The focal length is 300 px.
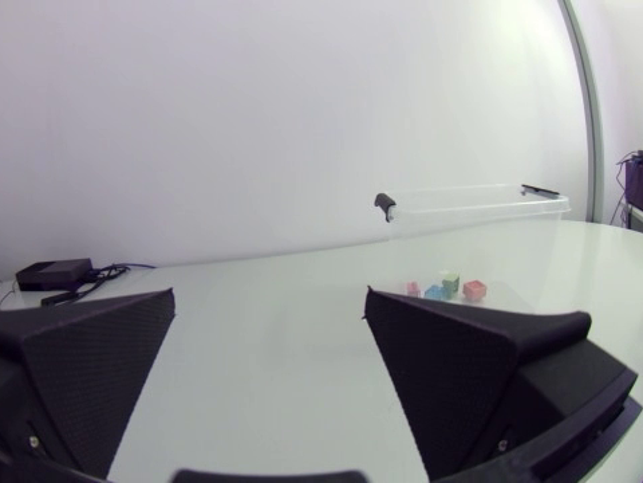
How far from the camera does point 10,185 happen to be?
56.3cm

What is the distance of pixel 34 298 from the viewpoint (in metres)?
0.51

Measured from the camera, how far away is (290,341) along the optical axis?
16.43 inches

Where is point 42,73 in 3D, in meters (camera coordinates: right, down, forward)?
(-0.806, -0.496, 0.502)

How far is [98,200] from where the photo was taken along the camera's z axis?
0.66 meters

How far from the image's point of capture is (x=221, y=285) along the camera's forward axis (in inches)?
24.59

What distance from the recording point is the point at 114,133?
62.3cm

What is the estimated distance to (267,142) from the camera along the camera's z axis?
0.72 meters

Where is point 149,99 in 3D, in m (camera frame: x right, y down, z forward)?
(-0.430, -0.363, 0.624)

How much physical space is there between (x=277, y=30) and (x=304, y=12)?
0.307 feet

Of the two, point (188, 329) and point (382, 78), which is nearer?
point (188, 329)

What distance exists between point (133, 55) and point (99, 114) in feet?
0.61

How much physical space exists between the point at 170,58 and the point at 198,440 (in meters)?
0.81

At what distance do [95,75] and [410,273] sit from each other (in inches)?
34.75

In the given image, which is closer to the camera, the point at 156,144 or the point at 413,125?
the point at 156,144

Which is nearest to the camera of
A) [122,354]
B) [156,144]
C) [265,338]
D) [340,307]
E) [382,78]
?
[122,354]

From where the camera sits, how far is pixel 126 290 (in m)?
0.59

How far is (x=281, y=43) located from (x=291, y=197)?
410 mm

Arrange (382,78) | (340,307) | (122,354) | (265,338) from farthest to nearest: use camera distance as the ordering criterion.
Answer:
(382,78) → (340,307) → (265,338) → (122,354)

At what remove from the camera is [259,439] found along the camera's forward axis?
247mm

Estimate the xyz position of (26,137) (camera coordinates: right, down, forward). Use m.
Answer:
(-0.874, -0.303, 0.544)

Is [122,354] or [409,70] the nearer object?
[122,354]

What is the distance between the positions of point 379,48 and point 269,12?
0.31 m
